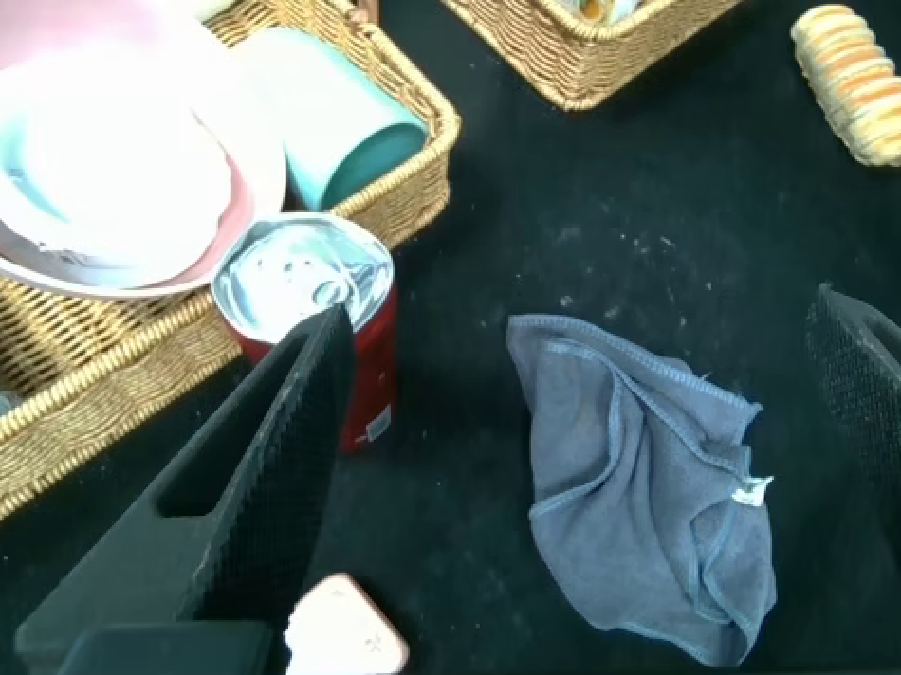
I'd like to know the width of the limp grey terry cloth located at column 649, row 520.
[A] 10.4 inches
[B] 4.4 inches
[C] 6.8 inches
B
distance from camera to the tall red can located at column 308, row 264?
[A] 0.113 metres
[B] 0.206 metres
B
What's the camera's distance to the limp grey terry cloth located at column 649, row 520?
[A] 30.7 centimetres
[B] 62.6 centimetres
A
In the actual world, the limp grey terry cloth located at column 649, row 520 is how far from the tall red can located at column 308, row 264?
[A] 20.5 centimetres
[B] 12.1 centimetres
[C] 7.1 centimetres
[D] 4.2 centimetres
A
